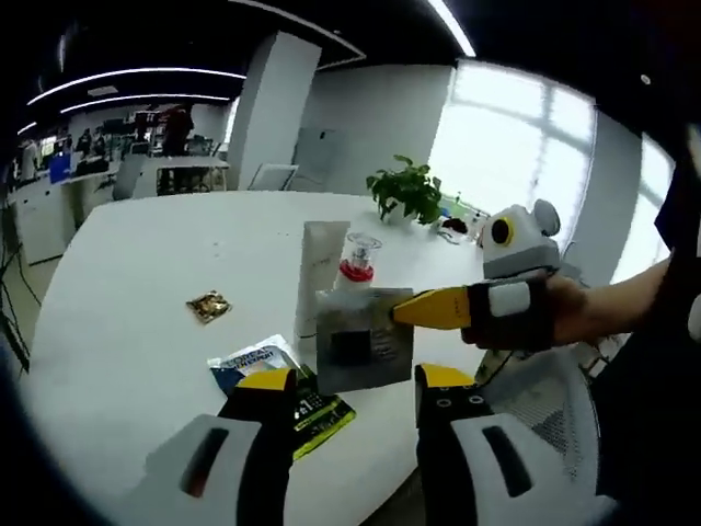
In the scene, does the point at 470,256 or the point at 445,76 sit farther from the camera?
the point at 445,76

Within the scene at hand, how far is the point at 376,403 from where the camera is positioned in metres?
0.256

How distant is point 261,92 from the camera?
2.065 meters

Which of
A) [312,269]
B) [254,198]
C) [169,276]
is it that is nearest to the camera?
[312,269]

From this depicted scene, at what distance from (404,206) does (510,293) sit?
0.951 m

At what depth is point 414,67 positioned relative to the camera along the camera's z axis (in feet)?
7.087

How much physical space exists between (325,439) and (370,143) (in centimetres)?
313.5

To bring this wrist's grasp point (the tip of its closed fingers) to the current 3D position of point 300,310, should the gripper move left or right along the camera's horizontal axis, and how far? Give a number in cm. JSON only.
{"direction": "left", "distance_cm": 6.6}

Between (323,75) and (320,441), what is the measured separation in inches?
176.43

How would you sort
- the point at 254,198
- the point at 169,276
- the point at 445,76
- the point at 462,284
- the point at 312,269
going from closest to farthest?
the point at 312,269 → the point at 169,276 → the point at 462,284 → the point at 254,198 → the point at 445,76

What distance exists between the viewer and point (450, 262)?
33.09 inches

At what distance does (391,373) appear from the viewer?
0.446 feet

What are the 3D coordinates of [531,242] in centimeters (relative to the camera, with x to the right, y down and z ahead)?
(15.2, -1.7, 15.7)

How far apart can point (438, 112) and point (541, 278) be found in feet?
9.208

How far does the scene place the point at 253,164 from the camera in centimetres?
254.5

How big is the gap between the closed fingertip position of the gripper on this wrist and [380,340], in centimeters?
2.1

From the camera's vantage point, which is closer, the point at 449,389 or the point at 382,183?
the point at 449,389

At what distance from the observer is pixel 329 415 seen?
0.732 ft

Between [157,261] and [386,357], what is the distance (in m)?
0.515

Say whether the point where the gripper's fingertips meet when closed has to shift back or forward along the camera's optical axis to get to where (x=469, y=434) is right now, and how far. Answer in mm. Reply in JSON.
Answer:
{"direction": "back", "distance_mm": 78}

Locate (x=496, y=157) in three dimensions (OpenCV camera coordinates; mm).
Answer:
(1478, -1096, 1919)

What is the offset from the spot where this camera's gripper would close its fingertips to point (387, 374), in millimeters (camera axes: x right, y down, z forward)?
(23, 21, 11)

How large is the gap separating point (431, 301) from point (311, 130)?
392.7 centimetres

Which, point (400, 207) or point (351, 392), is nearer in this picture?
point (351, 392)

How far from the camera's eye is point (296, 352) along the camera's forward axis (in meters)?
0.299

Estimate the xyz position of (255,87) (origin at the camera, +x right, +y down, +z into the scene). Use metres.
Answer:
(-1.236, -2.159, 2.056)

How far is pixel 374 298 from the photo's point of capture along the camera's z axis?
13.7 centimetres
